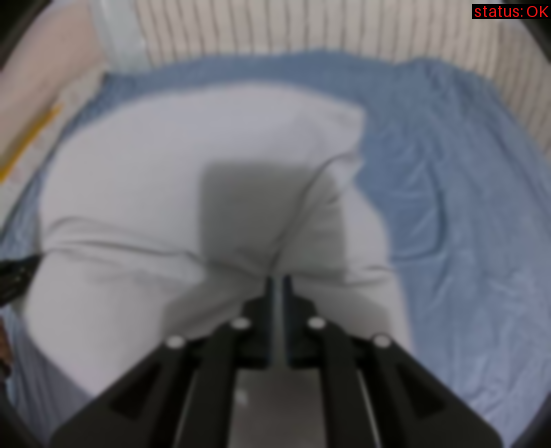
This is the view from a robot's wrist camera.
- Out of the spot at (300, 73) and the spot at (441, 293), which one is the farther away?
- the spot at (300, 73)
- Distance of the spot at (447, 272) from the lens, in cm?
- 18.8 centimetres
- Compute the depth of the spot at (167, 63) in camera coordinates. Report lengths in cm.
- 75.7 centimetres
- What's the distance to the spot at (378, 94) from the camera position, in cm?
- 41.1 centimetres
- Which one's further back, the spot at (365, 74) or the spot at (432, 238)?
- the spot at (365, 74)
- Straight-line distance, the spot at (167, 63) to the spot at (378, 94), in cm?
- 103.5 centimetres
